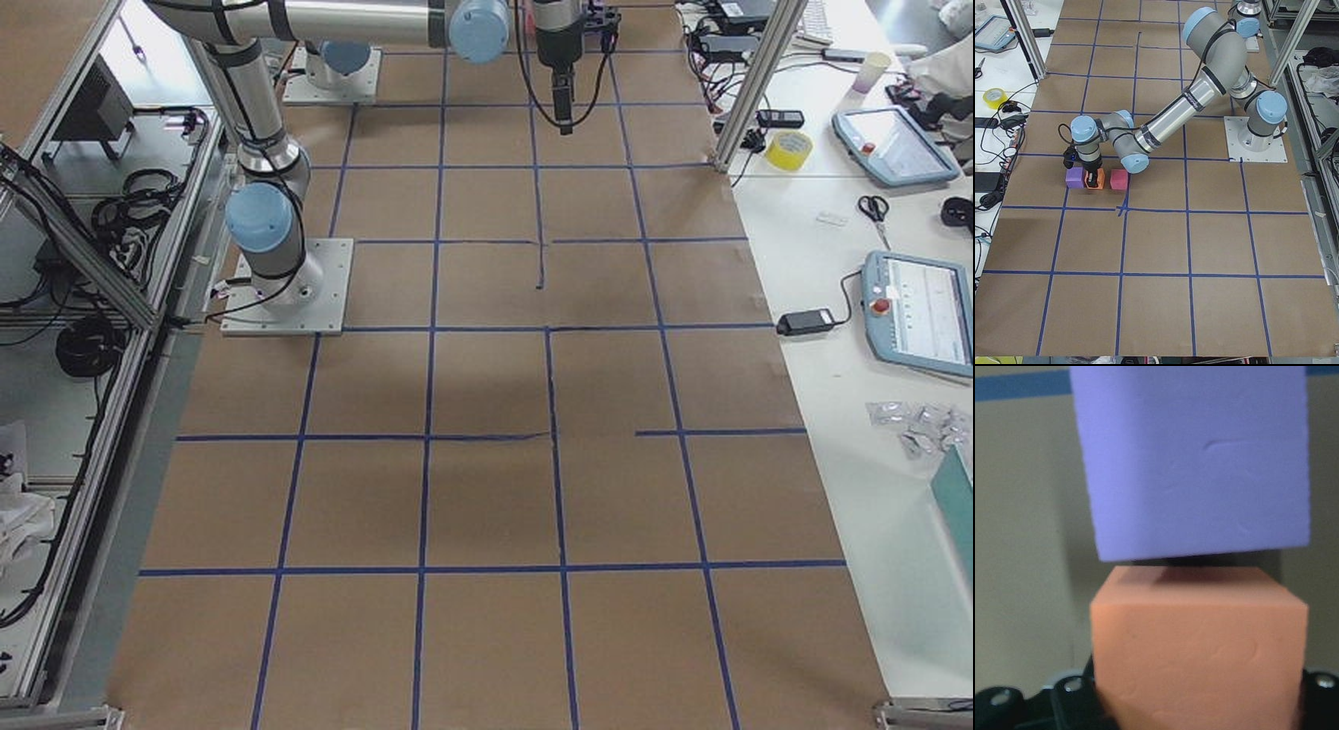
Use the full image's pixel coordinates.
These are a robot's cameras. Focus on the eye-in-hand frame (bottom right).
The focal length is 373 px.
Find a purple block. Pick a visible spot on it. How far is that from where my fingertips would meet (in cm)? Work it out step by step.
Where the fingertips would meet: at (1188, 646), depth: about 15.9 cm
Purple block: at (1191, 461), depth: about 10.0 cm
Ahead = object depth - fingertip depth = 10.0 - 15.9 = -5.9 cm
Right of the fingertips: about -0.3 cm
Down from the fingertips: about -6.4 cm
Straight-line distance = sqrt(ahead^2 + right^2 + down^2) = sqrt((-5.9)^2 + (-0.3)^2 + (-6.4)^2) = 8.7 cm
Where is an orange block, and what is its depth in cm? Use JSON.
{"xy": [1199, 652], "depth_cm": 10.5}
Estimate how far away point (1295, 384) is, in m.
0.094
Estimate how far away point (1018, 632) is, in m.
0.182
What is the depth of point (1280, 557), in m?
0.167
